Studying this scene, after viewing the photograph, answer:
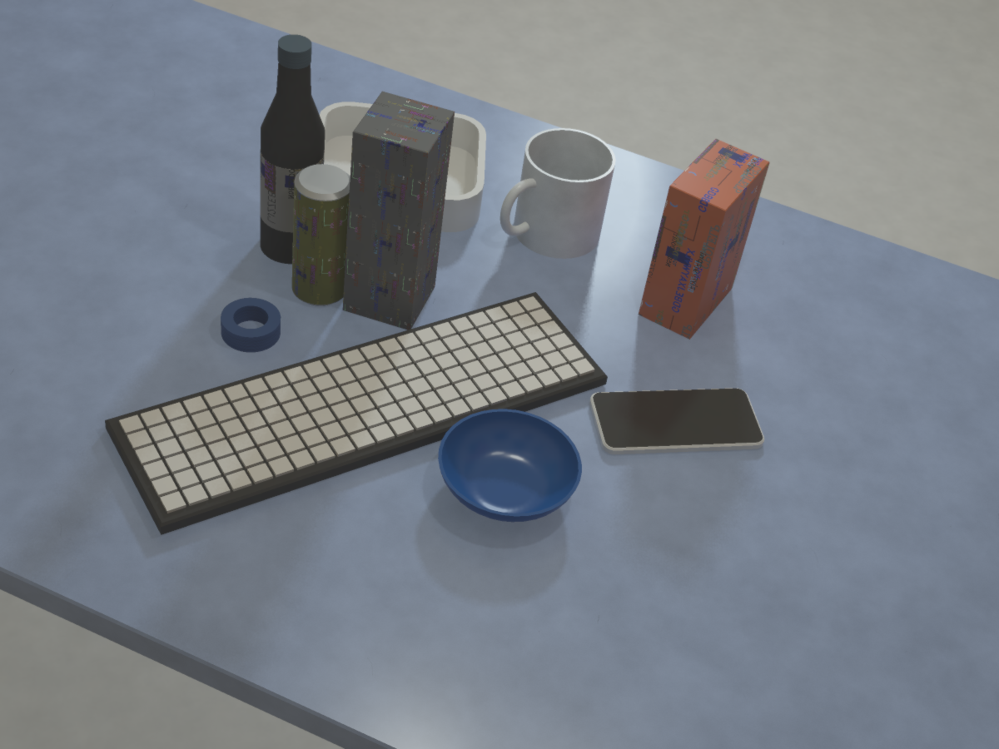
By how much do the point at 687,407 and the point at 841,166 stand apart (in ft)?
6.203

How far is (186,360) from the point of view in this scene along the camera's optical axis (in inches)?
52.19

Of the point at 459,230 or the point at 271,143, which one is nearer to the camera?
the point at 271,143

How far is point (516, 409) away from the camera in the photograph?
1316 mm

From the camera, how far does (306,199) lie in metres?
1.311

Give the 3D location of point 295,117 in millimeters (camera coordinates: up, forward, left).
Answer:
(234, 1332, 186)

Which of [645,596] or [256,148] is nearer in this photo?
[645,596]

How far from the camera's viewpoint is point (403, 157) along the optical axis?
1.258m

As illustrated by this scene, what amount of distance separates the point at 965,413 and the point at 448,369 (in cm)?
49.8

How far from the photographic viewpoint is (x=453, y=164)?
1.585 metres

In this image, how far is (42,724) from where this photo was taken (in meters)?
1.928

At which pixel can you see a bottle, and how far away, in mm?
(287, 146), 1342 mm

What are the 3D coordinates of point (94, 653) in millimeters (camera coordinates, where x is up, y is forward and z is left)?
(-385, 2015, 559)

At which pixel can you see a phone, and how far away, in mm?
(675,421), 1331 mm

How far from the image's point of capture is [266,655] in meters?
1.109

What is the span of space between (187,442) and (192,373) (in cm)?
10.2

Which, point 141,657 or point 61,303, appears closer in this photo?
point 61,303

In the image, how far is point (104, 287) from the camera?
4.538 ft

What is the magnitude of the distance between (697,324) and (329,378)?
36.9 cm
